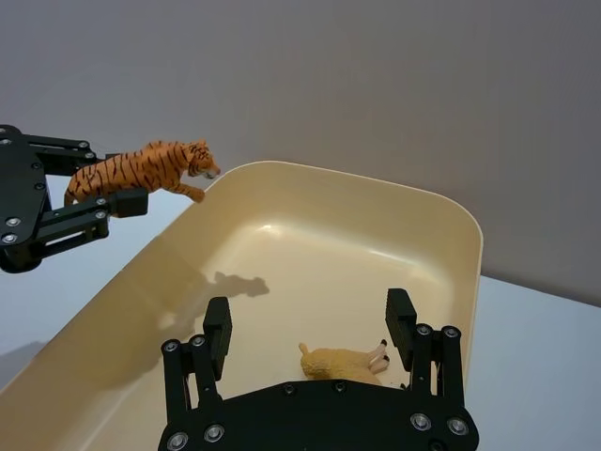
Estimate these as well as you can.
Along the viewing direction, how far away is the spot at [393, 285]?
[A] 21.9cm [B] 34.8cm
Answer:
B
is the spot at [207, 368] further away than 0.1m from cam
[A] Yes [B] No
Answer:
A
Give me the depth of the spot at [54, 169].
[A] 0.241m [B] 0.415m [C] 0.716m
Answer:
A
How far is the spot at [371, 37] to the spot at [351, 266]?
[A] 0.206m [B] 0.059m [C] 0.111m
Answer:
A
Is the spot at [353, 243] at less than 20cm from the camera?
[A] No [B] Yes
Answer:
A
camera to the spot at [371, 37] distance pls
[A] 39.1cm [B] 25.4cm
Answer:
B
